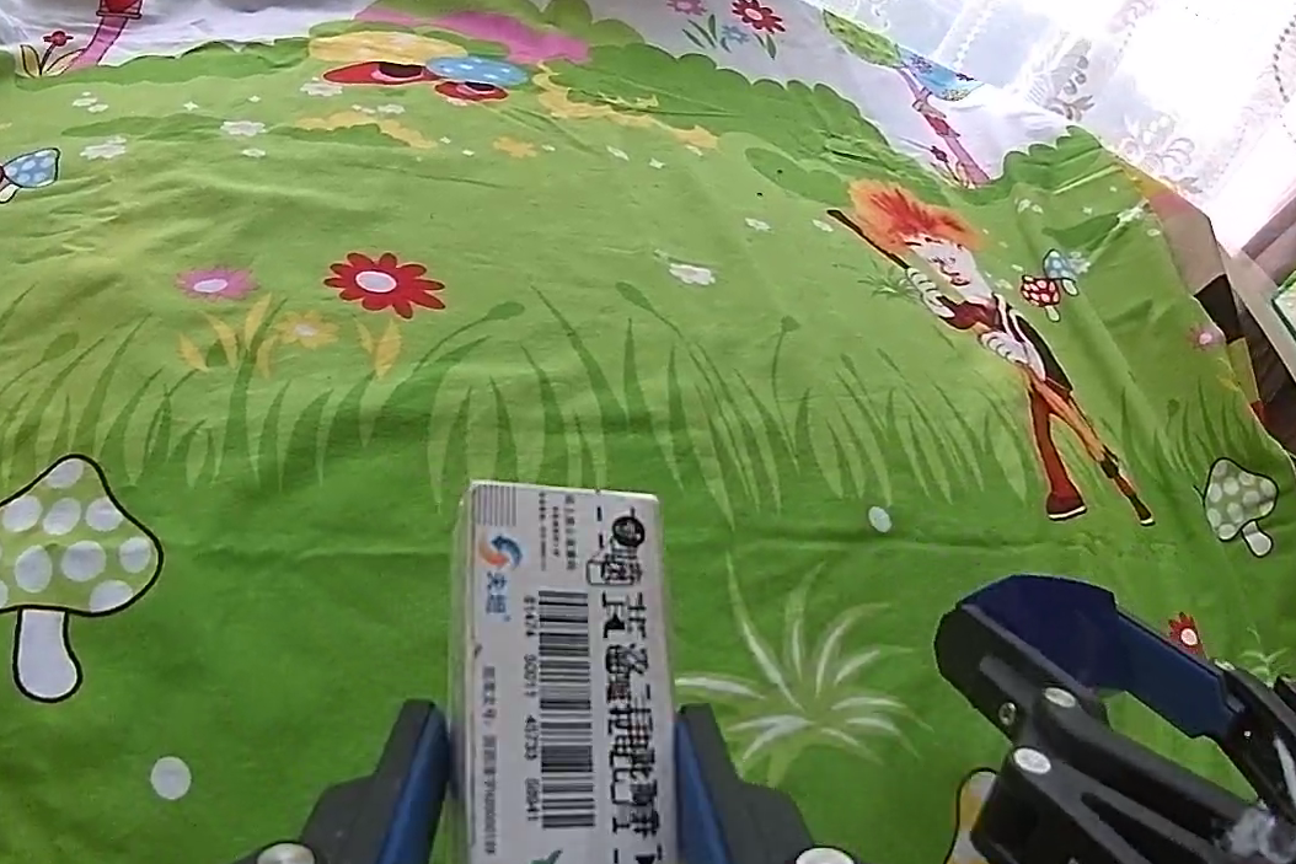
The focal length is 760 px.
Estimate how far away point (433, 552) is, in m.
0.20
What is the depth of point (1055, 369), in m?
0.38
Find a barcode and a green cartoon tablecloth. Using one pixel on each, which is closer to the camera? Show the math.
Barcode: pixel (568, 707), depth ≈ 11.0 cm
Green cartoon tablecloth: pixel (304, 449), depth ≈ 19.8 cm
Depths: 11.0 < 19.8
Closer to the camera: barcode
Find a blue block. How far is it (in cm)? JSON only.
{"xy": [1042, 608], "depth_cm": 15.9}
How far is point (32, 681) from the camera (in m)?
0.14
